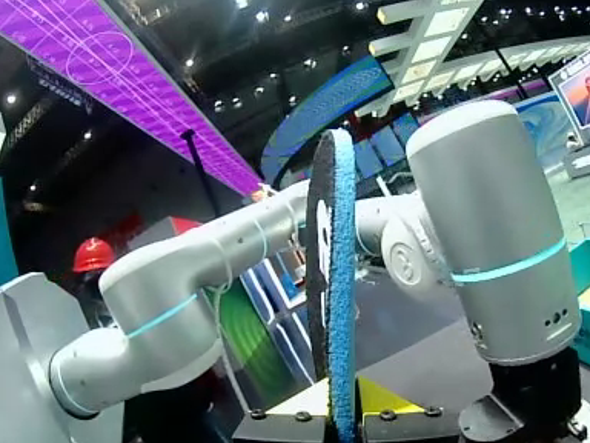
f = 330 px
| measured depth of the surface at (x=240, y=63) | 6.47 meters. |
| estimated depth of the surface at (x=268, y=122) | 8.12 meters. |
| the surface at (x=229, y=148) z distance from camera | 7.98 meters. |
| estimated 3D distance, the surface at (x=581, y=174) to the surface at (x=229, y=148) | 8.11 meters. |
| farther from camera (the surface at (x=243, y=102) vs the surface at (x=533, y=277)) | The surface at (x=243, y=102). |
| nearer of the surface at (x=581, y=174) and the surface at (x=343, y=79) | The surface at (x=581, y=174). |
